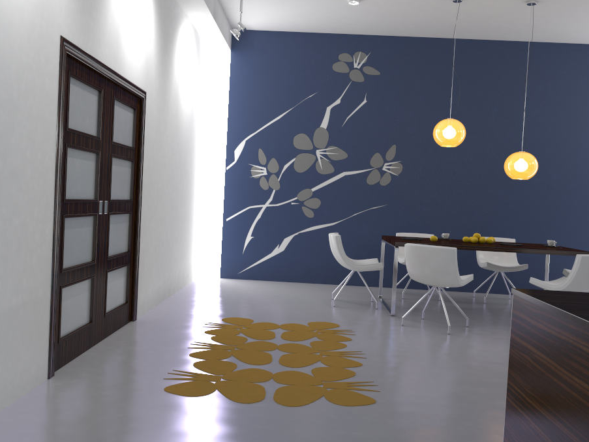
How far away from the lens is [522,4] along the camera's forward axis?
6.56 metres

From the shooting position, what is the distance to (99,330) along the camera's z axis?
4381 millimetres

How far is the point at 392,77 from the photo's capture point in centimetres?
803

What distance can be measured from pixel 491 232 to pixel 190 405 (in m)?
5.96

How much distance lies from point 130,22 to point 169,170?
1.87 meters

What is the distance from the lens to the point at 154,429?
2.83m

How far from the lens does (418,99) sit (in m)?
8.03

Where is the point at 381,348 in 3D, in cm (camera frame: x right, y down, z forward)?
(71, 103, 468)

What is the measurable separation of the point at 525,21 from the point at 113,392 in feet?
21.2

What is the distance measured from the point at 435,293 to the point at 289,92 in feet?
11.2

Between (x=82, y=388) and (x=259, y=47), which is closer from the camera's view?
(x=82, y=388)

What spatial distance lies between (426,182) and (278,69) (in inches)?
102

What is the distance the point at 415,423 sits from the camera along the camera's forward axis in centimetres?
310

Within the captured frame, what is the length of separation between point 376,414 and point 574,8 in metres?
5.59

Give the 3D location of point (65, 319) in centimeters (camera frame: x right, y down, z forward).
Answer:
(-150, 65, 379)

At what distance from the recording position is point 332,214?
26.6 feet

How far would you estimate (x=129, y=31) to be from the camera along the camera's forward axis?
4.64 metres

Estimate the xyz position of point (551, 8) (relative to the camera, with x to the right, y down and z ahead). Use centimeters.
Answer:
(293, -243, 662)

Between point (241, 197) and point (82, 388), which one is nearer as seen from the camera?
point (82, 388)

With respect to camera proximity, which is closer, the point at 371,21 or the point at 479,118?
the point at 371,21

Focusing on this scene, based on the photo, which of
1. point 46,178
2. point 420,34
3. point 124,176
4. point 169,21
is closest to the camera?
point 46,178

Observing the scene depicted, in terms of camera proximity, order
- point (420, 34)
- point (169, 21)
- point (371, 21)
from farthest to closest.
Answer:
point (420, 34), point (371, 21), point (169, 21)

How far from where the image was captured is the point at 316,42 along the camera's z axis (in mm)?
8040
